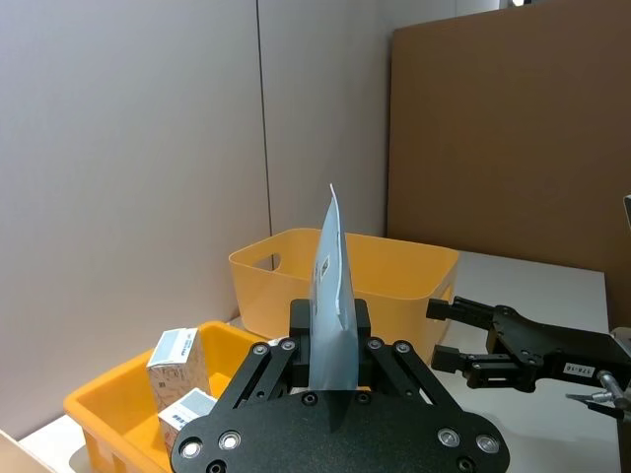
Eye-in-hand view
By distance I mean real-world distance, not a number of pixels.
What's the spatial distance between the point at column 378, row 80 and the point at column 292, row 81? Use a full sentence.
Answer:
The point at column 292, row 81 lies at a distance from the point at column 378, row 80 of about 326 millimetres.
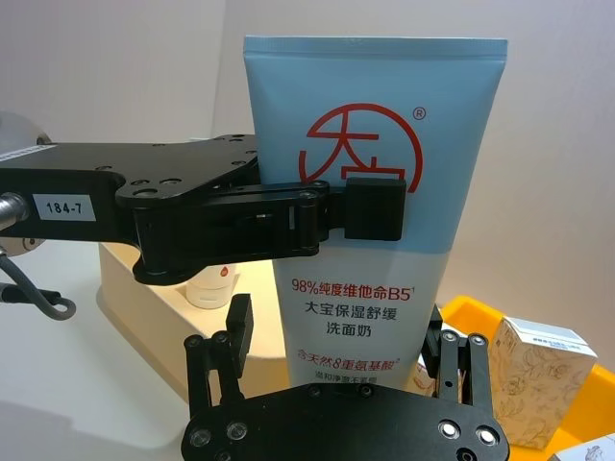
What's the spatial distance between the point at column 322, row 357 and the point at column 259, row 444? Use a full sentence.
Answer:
The point at column 259, row 444 lies at a distance from the point at column 322, row 357 of about 42 millimetres.
